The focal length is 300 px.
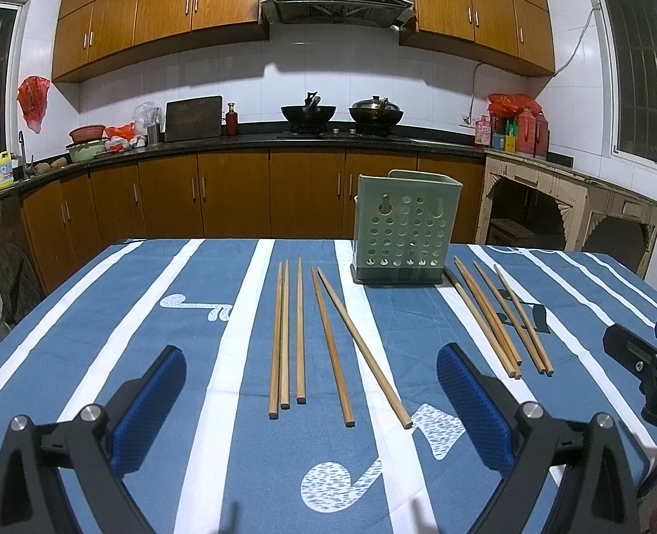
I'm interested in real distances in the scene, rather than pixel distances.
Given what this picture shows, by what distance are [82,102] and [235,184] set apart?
1777 millimetres

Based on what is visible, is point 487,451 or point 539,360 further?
point 539,360

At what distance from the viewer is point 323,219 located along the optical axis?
1576 mm

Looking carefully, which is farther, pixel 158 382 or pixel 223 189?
pixel 223 189

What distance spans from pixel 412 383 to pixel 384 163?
1.384 metres

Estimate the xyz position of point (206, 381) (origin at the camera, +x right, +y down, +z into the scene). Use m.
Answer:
(-0.104, 0.099, 0.233)

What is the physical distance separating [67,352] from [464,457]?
0.385m

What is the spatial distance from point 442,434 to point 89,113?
280.6 centimetres

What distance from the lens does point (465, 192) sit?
1.537 meters

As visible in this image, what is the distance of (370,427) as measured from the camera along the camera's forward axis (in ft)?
0.664

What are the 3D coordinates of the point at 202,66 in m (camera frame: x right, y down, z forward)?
(-0.850, -1.384, 1.613)

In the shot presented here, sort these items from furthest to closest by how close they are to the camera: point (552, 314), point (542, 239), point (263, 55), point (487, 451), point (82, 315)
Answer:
point (263, 55)
point (542, 239)
point (552, 314)
point (82, 315)
point (487, 451)

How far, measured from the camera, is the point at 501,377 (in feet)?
0.799

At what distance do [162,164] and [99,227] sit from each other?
2.110 ft

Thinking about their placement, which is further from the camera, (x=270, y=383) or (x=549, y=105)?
(x=549, y=105)

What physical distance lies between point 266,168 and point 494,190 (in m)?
1.242

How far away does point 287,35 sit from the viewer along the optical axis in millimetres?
1572

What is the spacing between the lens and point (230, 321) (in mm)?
312

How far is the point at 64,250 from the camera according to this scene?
1.173 meters

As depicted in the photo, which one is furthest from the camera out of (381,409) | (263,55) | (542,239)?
(263,55)

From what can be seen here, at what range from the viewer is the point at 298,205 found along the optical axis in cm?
153.4

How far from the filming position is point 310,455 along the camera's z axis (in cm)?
17.9

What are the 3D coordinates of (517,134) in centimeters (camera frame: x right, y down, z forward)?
(132.0, -90.8, 164.4)
